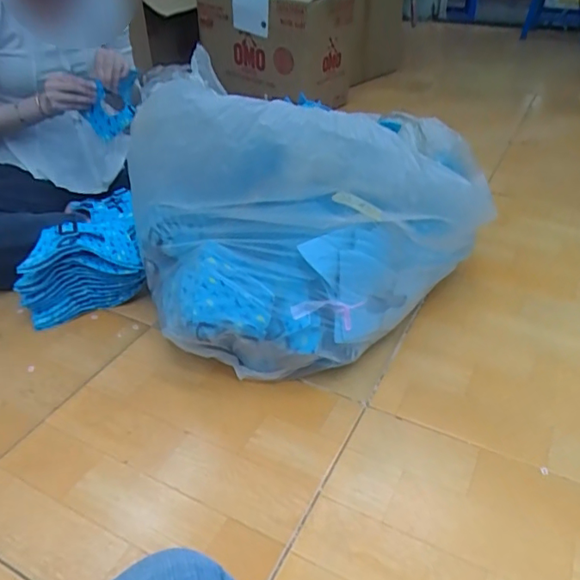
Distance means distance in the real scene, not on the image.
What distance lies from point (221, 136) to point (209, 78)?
0.38m

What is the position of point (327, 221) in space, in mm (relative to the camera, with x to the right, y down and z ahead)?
(50, -92, 710)

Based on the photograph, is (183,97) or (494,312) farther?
(494,312)

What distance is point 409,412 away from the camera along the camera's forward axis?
2.445 ft

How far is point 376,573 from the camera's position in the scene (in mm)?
567

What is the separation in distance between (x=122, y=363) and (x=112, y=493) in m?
0.23

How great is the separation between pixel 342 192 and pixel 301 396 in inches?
11.82

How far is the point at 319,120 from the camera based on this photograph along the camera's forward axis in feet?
2.18

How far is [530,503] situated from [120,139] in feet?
3.30

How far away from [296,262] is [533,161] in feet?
3.53

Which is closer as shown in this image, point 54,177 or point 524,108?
point 54,177

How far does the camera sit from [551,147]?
1.57m

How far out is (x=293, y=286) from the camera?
71.8 centimetres

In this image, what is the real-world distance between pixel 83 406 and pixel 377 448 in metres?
0.43

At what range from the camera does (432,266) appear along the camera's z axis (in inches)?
31.75

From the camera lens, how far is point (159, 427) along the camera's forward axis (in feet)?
2.40

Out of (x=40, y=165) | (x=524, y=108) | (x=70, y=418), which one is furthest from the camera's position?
(x=524, y=108)

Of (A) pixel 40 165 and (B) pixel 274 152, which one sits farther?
(A) pixel 40 165

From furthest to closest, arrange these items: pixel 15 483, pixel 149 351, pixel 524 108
pixel 524 108 → pixel 149 351 → pixel 15 483

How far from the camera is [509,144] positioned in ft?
5.13

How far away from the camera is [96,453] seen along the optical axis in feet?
2.31

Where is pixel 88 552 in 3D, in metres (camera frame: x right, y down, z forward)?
(-0.229, 0.298, 0.596)

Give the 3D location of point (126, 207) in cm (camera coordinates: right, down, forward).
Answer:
(-34.5, -17.3, 110.8)
